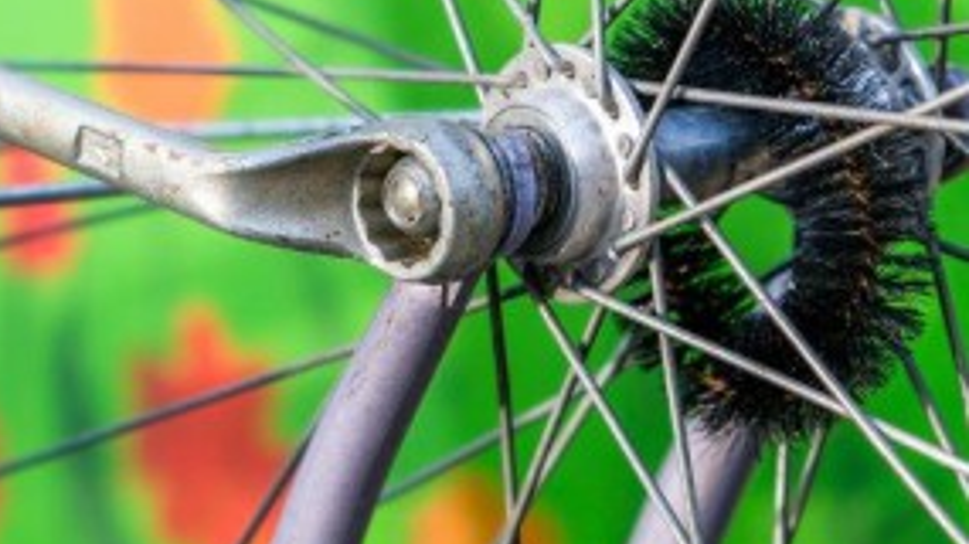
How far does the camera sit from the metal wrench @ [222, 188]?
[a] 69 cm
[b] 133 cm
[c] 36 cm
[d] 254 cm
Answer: a
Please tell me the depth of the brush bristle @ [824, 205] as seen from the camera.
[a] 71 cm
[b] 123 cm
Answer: a
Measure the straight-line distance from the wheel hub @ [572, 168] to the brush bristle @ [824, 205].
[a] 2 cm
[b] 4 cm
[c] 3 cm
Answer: b
